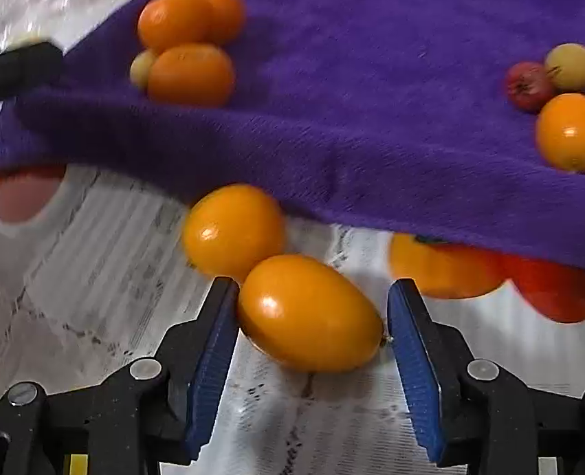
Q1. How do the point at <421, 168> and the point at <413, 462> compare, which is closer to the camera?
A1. point at <413, 462>

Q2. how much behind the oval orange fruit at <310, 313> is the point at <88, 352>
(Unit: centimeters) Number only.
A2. 3.0

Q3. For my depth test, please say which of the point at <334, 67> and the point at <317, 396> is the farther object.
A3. point at <334, 67>

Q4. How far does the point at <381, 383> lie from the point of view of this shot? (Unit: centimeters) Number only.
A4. 12.2

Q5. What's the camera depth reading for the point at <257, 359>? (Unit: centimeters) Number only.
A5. 13.2

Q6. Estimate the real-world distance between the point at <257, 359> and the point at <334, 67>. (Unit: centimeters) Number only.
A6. 15.2

